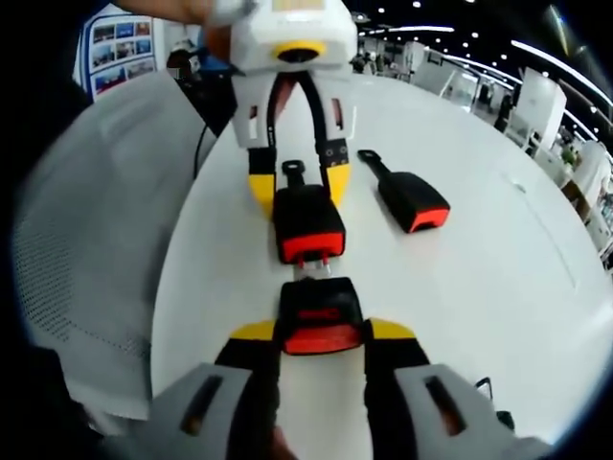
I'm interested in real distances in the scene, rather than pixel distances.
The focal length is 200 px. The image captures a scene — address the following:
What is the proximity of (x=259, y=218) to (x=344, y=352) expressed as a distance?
13.8cm

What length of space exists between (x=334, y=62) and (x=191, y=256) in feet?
0.648

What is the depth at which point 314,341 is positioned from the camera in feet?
0.333

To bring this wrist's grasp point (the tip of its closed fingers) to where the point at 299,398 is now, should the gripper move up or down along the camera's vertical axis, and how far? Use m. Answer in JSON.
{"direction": "down", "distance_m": 0.039}

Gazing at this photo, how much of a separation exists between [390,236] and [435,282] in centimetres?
5.8

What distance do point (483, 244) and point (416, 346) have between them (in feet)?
0.569

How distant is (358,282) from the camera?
14.5cm

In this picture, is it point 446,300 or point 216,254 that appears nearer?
point 446,300

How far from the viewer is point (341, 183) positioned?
16.7 centimetres

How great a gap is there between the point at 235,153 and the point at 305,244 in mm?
220

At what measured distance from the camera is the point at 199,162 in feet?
0.941

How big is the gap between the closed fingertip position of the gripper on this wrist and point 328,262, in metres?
0.047

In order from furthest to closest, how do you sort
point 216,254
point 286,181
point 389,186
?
point 286,181
point 389,186
point 216,254

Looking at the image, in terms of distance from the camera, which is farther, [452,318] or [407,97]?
[407,97]

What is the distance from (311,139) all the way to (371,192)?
6.03 inches

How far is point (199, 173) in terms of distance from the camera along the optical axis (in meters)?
0.246

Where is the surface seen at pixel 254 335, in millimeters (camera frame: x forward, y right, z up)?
(85, -29, -49)

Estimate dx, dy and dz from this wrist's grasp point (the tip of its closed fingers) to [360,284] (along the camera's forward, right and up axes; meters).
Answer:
(0.019, 0.031, 0.024)

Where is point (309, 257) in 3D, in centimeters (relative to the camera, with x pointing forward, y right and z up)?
(14.8, -0.3, -1.8)

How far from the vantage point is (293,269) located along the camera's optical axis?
0.500 ft

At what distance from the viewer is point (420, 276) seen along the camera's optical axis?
0.146 m

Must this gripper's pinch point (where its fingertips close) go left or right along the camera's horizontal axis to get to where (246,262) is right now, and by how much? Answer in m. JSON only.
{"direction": "left", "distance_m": 0.059}

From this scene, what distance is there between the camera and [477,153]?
32.5 cm

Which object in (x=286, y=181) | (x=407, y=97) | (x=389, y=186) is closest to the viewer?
(x=389, y=186)

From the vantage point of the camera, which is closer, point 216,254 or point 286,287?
point 286,287

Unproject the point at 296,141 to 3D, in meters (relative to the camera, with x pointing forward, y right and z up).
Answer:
(0.296, -0.028, 0.144)

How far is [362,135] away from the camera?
31.6 cm
